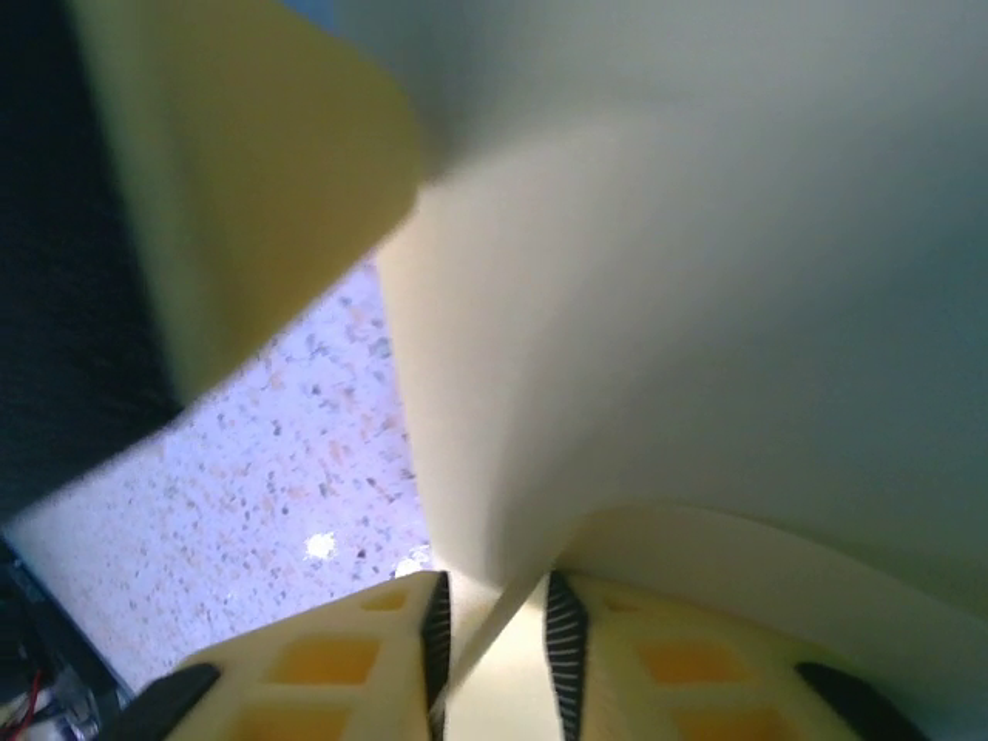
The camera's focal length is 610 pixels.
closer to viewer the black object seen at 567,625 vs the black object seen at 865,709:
the black object seen at 865,709
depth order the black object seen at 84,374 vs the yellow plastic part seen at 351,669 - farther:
the yellow plastic part
